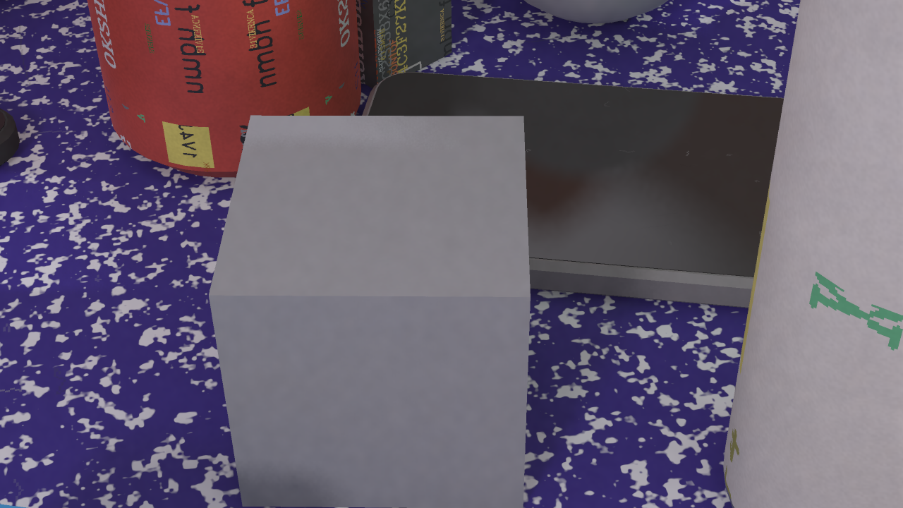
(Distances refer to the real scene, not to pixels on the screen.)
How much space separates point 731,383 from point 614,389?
0.02 metres

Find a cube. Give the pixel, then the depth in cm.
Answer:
(377, 312), 21.9 cm

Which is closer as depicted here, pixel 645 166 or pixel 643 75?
pixel 645 166

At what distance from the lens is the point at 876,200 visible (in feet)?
0.60

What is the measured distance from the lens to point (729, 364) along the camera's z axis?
0.908 ft

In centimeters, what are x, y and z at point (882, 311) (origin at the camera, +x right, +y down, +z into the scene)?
(5.9, 0.8, 19.2)

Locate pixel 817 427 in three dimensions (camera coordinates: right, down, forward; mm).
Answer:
(56, 26, 211)

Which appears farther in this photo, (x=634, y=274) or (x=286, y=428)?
(x=634, y=274)

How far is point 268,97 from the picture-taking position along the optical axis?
30.8 cm

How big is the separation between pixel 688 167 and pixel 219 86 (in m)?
0.11

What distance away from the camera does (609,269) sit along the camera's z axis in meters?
0.29

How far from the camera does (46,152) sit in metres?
0.34

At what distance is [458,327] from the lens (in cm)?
22.1

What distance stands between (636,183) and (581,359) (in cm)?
5.1

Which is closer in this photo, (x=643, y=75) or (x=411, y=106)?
(x=411, y=106)

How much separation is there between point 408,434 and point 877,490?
77mm

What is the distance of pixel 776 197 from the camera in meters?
0.20

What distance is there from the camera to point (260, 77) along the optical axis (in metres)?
0.30
